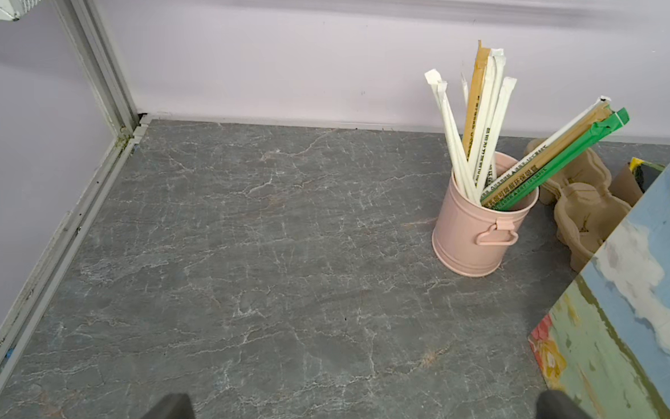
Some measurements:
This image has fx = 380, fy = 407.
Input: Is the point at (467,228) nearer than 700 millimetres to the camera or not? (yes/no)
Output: Yes.
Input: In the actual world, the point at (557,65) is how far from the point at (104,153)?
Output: 749 millimetres.
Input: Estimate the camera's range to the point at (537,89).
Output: 627 millimetres.
